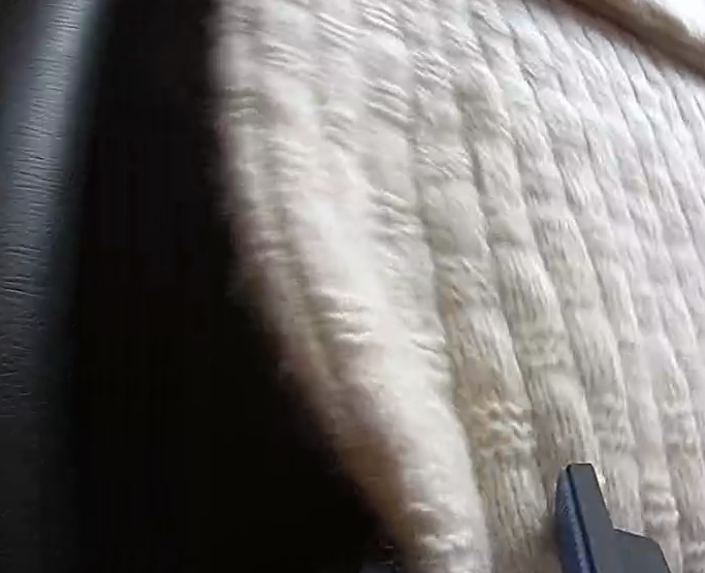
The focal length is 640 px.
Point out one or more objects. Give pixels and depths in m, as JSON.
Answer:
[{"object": "cream knit sweater", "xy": [572, 232], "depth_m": 0.189}]

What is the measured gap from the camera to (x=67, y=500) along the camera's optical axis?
0.399 feet

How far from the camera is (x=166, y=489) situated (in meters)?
0.13

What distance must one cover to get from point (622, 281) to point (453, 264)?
0.210ft

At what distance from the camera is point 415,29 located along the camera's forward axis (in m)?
0.20

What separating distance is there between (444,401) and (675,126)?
0.20m

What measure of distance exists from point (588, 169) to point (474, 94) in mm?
49

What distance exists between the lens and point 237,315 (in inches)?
6.13

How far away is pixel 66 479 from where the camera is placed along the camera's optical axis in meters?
0.12

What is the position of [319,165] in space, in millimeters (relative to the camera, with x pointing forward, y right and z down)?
(152, -9, -29)

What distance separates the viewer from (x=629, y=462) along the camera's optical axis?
0.15 metres

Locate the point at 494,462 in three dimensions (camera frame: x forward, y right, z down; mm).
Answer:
(138, 31, 40)

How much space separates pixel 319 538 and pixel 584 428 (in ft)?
0.24

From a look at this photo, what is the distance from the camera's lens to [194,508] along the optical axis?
13.0 cm

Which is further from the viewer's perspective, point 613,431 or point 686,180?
point 686,180

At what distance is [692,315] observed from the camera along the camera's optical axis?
0.644ft

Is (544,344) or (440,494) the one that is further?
(544,344)

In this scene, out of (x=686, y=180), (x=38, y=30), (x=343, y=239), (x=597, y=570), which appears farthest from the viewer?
(x=686, y=180)
